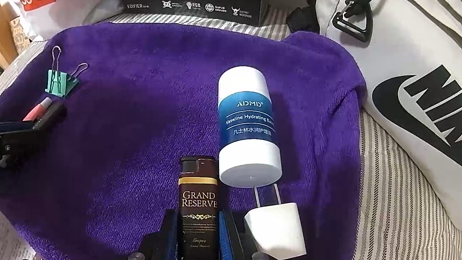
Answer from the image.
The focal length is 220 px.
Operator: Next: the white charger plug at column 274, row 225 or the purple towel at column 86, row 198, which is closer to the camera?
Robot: white charger plug
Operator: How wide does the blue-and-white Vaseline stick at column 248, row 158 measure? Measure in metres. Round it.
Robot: 0.03
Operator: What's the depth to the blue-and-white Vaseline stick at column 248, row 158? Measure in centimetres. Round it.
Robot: 11
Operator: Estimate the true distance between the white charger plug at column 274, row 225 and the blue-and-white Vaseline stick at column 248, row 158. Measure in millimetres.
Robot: 36
